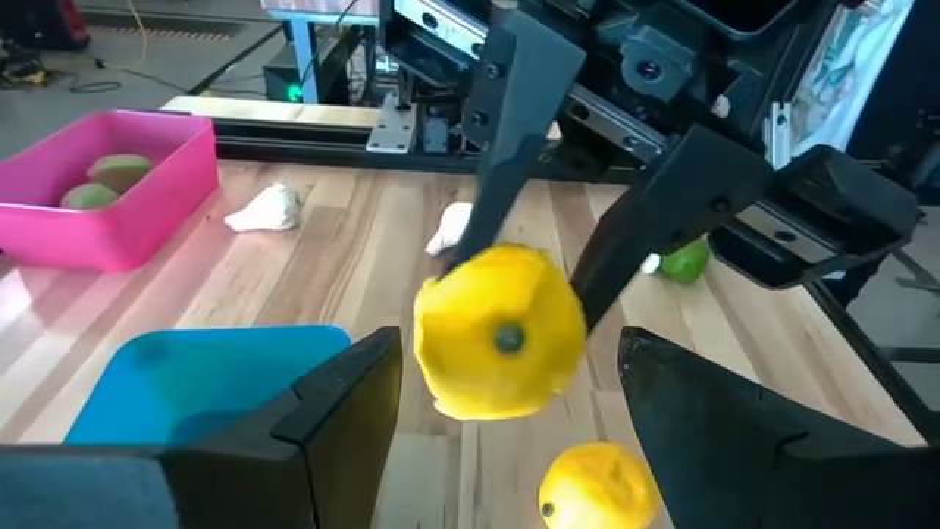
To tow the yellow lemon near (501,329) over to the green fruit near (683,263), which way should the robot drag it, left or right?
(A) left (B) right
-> B
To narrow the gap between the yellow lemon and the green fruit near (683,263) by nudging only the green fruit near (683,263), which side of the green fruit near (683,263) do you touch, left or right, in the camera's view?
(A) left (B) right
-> B
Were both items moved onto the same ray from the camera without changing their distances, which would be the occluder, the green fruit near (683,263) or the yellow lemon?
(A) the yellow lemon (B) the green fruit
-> A
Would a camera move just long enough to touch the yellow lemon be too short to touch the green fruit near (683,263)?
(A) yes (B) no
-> A
